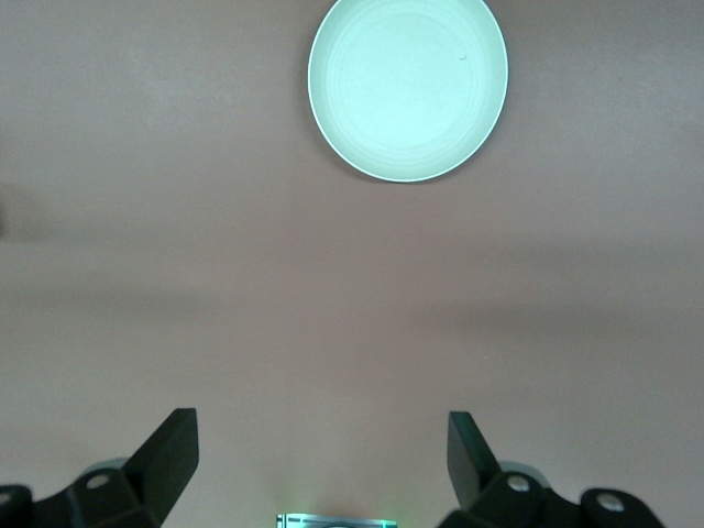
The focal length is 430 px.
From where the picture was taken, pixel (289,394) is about 24 in away.
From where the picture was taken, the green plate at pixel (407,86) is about 20 in away.
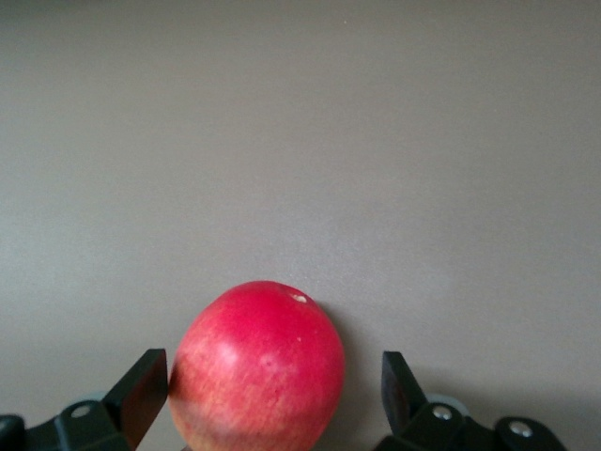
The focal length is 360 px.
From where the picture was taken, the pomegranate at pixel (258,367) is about 5 in away.
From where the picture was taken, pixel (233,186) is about 10 in away.
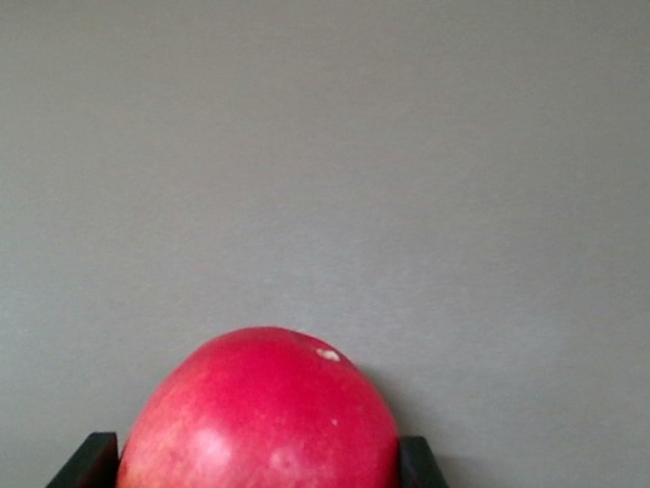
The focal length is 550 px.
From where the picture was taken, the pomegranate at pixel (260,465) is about 5 in away.
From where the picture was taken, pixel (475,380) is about 7 in away.
